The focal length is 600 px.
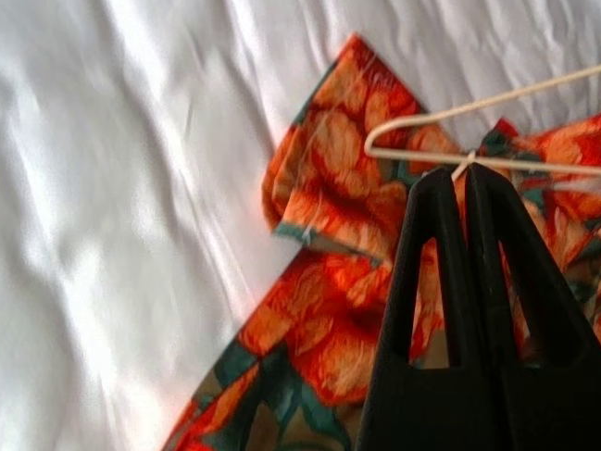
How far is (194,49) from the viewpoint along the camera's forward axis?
30.9 cm

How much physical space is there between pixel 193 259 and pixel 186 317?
26 millimetres

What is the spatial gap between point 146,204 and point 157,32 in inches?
3.32

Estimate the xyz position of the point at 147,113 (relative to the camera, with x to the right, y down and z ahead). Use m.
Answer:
(-0.068, -0.051, 0.288)

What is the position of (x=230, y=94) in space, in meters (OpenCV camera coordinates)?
(-0.035, -0.067, 0.316)

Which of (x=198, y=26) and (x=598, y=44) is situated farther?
(x=598, y=44)

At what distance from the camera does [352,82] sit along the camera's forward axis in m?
0.355

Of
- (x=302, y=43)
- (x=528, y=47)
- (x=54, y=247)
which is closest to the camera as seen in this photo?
(x=54, y=247)

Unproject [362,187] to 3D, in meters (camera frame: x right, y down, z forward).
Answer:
(0.037, -0.023, 0.354)

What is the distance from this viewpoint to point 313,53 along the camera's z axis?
13.90 inches

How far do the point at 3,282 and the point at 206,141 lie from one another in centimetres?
10.8

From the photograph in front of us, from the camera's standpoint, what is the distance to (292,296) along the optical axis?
11.78 inches

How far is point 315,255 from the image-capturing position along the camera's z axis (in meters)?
0.314

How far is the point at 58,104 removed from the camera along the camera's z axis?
0.872ft

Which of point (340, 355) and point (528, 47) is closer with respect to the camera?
point (340, 355)

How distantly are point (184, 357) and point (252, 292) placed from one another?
0.044 metres

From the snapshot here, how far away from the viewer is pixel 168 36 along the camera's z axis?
30.2 centimetres

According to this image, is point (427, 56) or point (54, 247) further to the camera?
point (427, 56)

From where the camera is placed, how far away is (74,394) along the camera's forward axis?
0.249 m

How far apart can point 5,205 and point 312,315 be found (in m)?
0.136

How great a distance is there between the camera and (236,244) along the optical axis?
0.301 metres

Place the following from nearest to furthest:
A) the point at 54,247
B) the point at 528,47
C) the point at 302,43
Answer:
the point at 54,247, the point at 302,43, the point at 528,47

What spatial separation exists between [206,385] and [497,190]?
0.190 metres
